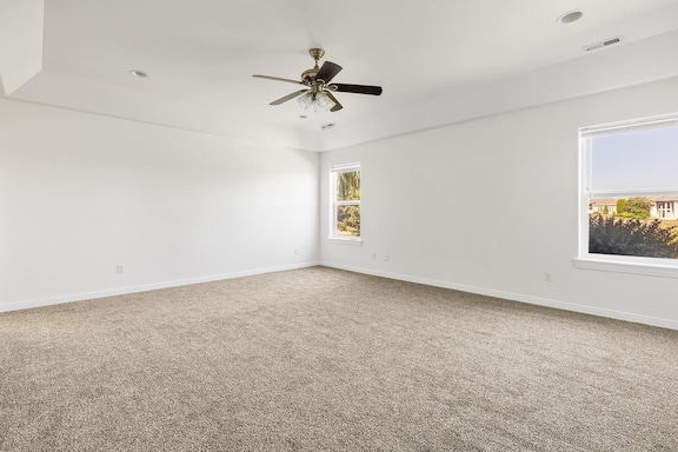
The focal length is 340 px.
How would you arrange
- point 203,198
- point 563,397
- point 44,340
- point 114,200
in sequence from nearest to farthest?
1. point 563,397
2. point 44,340
3. point 114,200
4. point 203,198

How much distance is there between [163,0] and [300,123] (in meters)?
3.65

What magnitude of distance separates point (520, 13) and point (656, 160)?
2245 mm

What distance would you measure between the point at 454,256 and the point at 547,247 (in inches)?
49.8

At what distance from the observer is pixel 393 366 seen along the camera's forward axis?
2.55m

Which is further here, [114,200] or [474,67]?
[114,200]

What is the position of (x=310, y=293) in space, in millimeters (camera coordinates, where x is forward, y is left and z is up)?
(4824, 406, -955)

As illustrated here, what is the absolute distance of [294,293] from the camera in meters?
4.82

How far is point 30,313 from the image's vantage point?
152 inches

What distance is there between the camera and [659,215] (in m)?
3.55

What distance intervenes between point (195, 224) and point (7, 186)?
7.27 feet

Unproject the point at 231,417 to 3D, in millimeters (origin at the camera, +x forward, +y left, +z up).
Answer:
(1921, 602, -1070)

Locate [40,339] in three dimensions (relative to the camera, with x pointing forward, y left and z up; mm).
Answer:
(3075, 2669, -1015)

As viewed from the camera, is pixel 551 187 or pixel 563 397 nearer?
pixel 563 397

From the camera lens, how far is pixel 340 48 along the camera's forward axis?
3382mm

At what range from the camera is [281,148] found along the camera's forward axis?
6.66 meters

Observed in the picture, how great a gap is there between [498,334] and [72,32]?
4.82 meters

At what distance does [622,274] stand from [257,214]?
17.5 ft

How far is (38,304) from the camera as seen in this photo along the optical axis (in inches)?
163

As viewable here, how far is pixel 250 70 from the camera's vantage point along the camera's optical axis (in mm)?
3886

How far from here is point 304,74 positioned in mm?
3262

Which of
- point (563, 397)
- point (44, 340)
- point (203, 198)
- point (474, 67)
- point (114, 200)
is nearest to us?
point (563, 397)
